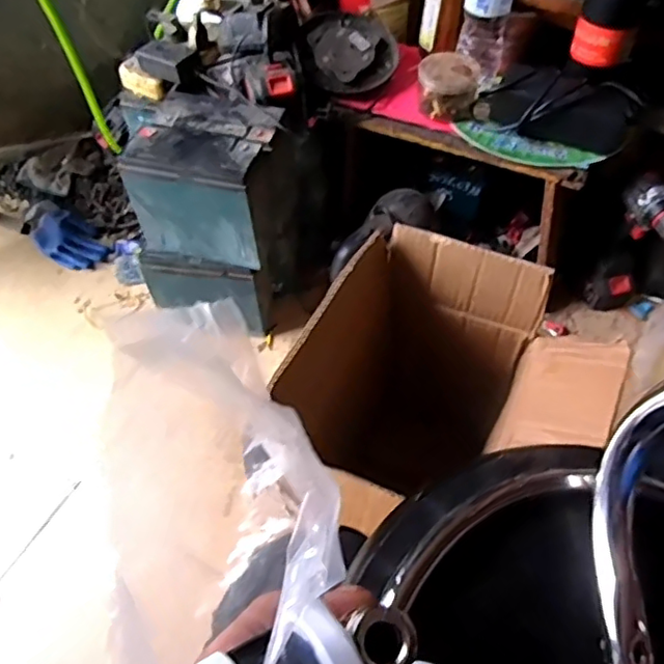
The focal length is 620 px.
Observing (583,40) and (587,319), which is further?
(587,319)

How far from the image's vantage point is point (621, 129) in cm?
84.4

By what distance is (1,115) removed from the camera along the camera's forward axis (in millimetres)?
1213

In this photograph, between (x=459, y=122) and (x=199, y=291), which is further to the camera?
(x=199, y=291)

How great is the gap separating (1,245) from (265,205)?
64.9 cm

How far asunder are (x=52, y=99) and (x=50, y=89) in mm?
20

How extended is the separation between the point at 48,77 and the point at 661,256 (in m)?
1.122

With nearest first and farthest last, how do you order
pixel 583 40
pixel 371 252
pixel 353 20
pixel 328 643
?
1. pixel 328 643
2. pixel 371 252
3. pixel 583 40
4. pixel 353 20

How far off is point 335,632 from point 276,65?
84.5 cm

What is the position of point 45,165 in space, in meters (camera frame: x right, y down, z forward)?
(-0.571, -0.331, 1.234)

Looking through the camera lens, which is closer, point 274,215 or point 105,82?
point 274,215

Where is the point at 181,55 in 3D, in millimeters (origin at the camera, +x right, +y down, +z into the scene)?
(-221, -405, 909)

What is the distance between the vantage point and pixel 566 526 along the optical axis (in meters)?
0.323

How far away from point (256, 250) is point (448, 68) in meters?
0.374

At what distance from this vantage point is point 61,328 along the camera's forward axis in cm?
106.9

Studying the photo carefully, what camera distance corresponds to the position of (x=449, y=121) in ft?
2.944

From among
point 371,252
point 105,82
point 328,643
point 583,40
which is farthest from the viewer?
point 105,82

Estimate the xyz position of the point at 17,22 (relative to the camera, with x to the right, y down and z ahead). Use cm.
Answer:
(-53.9, -53.0, 106.1)

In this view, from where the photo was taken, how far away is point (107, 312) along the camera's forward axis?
108.4 cm

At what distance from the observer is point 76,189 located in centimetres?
121.8

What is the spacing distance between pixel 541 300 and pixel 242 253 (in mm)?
439

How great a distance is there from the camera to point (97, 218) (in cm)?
119.8

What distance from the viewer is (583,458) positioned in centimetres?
33.9
